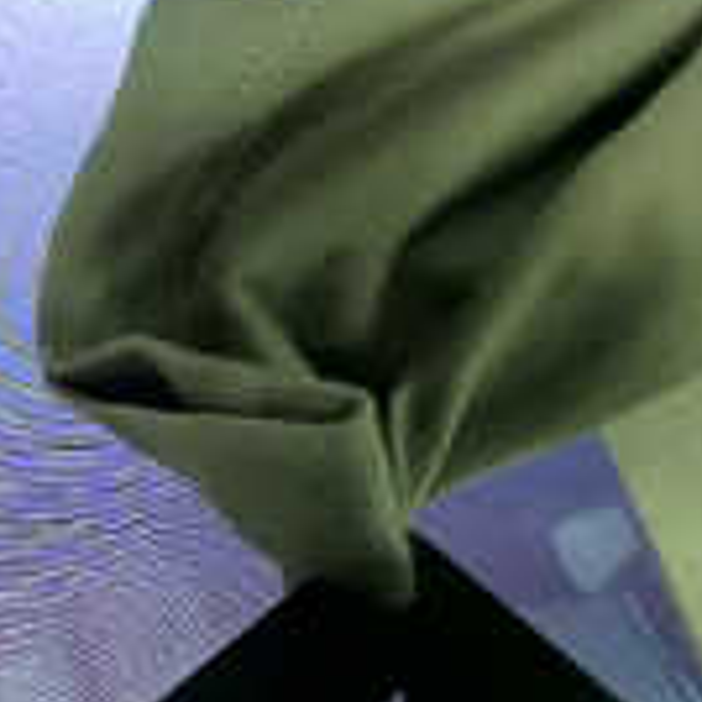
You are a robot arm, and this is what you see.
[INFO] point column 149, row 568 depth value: 22.3 centimetres.
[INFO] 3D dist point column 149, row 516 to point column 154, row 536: 0.5 centimetres.
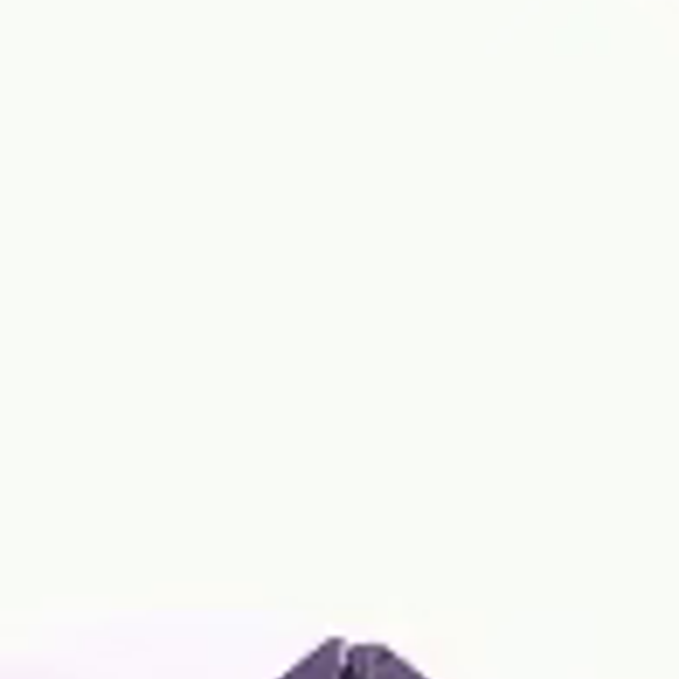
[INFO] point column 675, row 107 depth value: 48.4 centimetres.
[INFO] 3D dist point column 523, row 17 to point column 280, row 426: 13.3 centimetres.
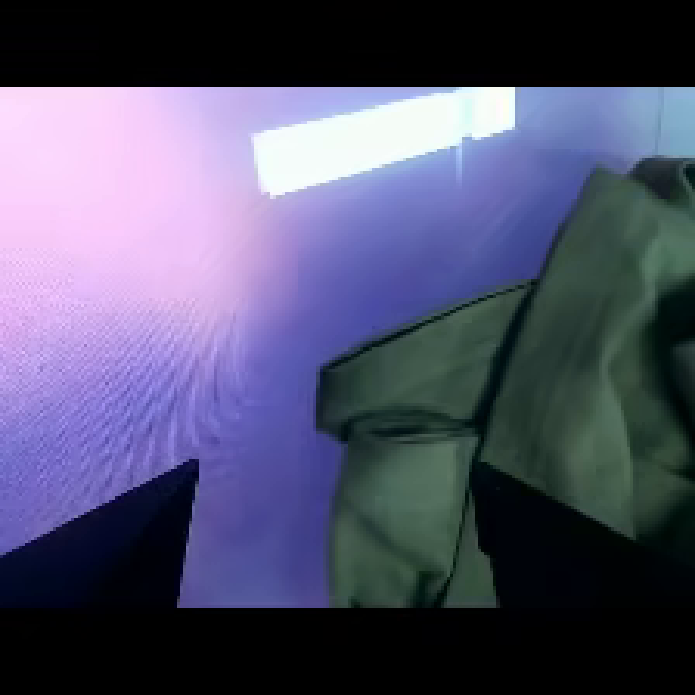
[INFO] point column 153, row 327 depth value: 18.1 centimetres.
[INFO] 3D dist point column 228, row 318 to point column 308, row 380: 3.6 centimetres.
